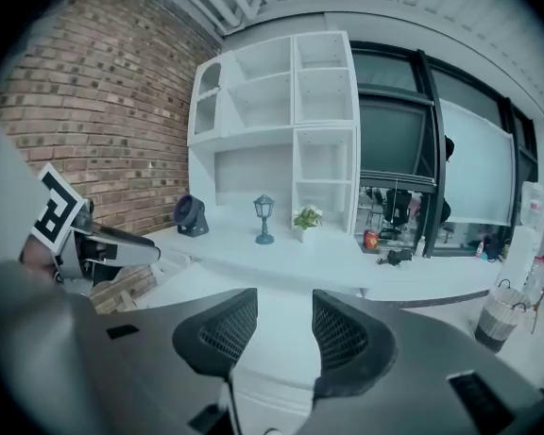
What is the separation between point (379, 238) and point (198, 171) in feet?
5.582

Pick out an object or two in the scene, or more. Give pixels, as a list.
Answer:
- drawer [279, 358]

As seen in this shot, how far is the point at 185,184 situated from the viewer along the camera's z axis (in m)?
1.007

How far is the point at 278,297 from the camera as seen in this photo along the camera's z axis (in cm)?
42.8

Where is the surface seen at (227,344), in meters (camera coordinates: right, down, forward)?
(-0.029, 0.077, 0.068)

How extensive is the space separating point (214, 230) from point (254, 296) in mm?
690

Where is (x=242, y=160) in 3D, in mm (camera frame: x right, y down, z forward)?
(-231, -432, 1051)

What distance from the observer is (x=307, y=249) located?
1.624ft

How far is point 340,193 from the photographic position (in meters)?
0.860

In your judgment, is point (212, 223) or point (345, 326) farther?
point (212, 223)

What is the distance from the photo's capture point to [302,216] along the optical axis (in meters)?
0.533

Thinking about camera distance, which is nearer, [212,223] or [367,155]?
[212,223]

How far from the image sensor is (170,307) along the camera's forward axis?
0.068 metres

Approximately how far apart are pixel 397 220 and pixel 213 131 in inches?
66.51

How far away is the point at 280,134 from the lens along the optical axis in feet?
2.313

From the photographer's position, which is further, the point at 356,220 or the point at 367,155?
the point at 356,220

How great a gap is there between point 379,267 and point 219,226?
47.92 inches

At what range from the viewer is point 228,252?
1.583ft
